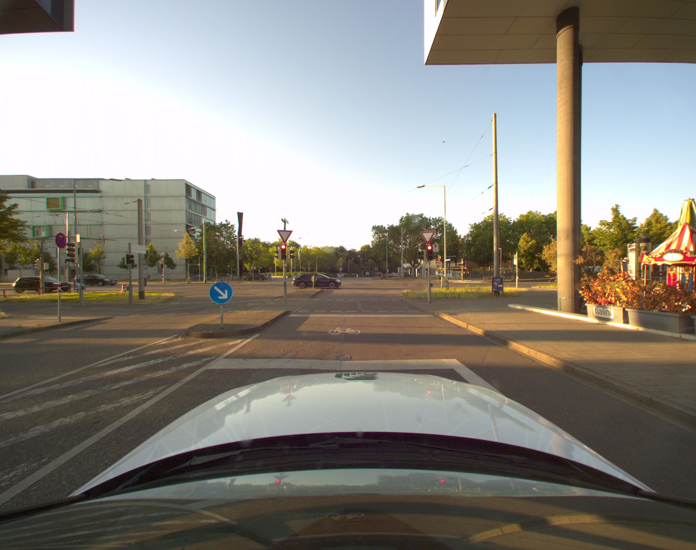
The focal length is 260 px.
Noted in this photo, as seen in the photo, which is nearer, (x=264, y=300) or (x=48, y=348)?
(x=48, y=348)

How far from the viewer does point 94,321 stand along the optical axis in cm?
1029

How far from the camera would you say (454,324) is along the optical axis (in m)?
8.15

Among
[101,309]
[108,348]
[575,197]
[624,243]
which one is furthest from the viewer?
[624,243]

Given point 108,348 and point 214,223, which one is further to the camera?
point 214,223

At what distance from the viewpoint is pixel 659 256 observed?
7336 millimetres

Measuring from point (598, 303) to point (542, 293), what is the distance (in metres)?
11.9

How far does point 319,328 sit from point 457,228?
191 feet

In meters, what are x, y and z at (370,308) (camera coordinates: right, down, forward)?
(0.83, 1.63, 12.25)

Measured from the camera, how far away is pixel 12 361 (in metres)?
5.08

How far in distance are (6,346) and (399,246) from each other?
69.2 m

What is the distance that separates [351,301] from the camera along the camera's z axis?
15283mm

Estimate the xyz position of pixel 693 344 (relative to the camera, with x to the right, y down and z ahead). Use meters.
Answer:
(6.45, 1.34, 4.93)

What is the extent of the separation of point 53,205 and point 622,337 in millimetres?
106072

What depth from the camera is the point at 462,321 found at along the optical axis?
8156 mm

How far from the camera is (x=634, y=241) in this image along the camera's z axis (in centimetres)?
2259

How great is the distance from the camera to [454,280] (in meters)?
39.0

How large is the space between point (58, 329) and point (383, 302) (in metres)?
13.0

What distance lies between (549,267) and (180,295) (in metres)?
23.8

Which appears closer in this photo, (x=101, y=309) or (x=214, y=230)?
(x=101, y=309)

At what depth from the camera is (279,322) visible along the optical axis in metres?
8.55

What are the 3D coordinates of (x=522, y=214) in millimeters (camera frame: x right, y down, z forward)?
(42729, -14626, 65662)

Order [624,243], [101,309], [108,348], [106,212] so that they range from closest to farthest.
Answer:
[108,348] → [101,309] → [624,243] → [106,212]
